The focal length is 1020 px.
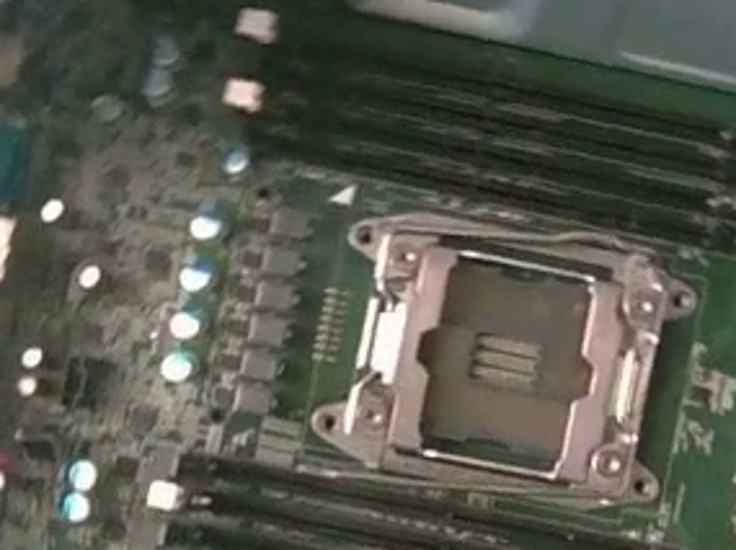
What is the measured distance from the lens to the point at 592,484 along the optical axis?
0.284m

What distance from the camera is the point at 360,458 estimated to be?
294 mm

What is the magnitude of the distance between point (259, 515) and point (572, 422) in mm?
94

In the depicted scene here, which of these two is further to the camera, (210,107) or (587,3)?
(210,107)

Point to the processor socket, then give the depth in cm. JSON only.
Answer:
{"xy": [499, 360], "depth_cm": 29.3}

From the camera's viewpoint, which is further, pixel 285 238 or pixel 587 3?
pixel 285 238

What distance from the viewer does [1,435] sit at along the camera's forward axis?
0.987ft

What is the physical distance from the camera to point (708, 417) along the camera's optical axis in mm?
290

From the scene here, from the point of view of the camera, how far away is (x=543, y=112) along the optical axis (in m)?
0.302

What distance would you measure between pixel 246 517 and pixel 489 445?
0.073 meters

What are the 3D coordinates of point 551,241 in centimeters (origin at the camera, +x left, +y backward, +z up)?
(-5.3, -29.3, 0.9)

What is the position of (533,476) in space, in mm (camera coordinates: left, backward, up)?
(-48, -288, -58)

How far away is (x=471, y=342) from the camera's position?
294 mm

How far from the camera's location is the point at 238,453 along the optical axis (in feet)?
0.977

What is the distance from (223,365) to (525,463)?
9.2 cm

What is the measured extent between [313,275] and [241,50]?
0.067 m

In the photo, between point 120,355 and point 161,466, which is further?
point 120,355

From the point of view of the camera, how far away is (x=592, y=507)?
0.288 meters
